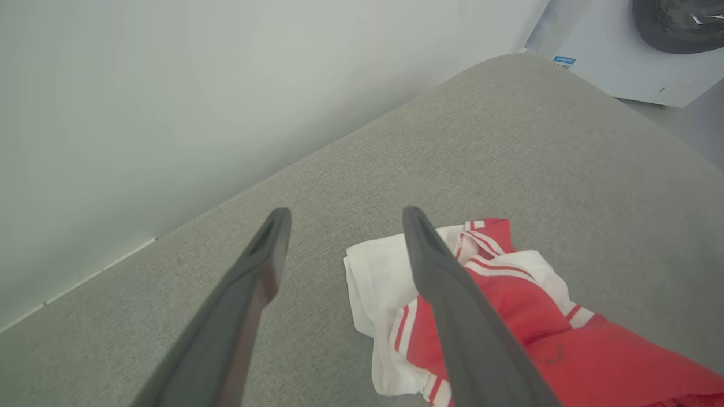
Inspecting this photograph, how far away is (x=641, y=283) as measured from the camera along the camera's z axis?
0.899 ft

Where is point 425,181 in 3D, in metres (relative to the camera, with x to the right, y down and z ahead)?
(0.070, -0.024, 0.312)

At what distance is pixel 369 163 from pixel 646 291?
0.311 meters

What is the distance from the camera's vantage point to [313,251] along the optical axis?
259 mm

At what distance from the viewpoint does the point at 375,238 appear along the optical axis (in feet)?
0.882

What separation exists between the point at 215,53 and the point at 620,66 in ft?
4.102

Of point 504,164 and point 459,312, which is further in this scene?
point 504,164

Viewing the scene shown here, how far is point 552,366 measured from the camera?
0.539 ft

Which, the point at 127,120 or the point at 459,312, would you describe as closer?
the point at 459,312

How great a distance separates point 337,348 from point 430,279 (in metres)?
0.167

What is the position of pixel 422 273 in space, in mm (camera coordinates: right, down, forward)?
(18, 21, 83)

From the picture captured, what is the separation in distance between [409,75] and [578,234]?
1.526 feet

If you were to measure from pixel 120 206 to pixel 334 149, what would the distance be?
309mm

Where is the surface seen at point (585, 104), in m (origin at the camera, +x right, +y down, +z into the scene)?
(0.355, -0.158, 0.436)

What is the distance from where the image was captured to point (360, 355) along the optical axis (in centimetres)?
21.5

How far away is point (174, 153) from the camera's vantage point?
0.373 m

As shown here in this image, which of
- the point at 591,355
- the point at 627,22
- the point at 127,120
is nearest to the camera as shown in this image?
the point at 591,355

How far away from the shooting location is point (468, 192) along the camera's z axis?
1.005 feet

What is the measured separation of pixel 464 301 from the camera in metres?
0.068

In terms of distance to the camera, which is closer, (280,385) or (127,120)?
(280,385)

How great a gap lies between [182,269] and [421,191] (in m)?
0.241

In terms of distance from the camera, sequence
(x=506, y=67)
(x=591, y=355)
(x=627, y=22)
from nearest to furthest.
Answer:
(x=591, y=355) < (x=506, y=67) < (x=627, y=22)

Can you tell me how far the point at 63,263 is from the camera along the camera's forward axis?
14.57 inches
